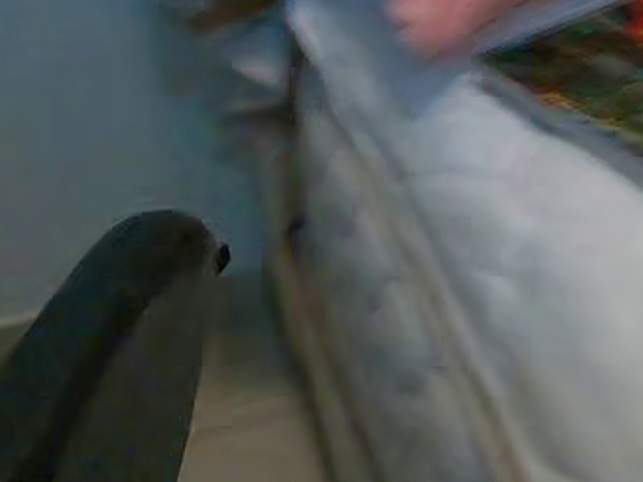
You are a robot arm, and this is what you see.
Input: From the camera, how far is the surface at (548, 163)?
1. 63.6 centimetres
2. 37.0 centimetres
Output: 2
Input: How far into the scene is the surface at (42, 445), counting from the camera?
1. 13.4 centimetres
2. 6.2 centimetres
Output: 2
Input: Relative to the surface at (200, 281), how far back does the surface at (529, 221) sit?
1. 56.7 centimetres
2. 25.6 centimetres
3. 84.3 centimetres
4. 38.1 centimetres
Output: 2
